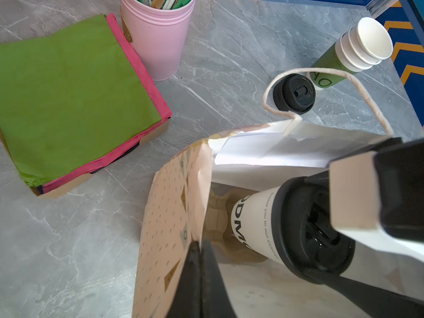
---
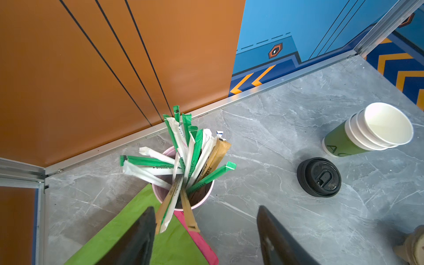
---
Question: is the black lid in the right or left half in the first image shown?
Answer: right

